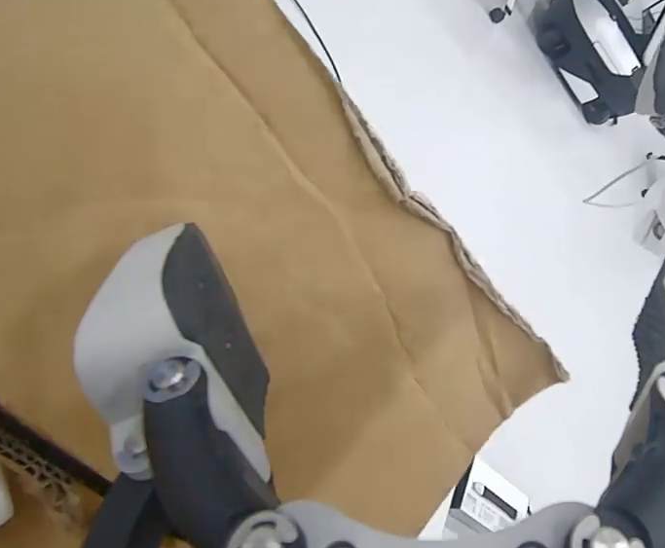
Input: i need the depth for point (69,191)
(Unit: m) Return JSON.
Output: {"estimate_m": 0.132}
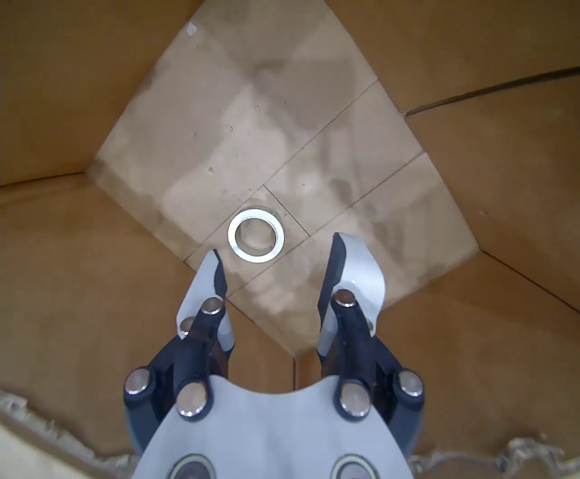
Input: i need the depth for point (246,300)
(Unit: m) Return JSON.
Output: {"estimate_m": 0.234}
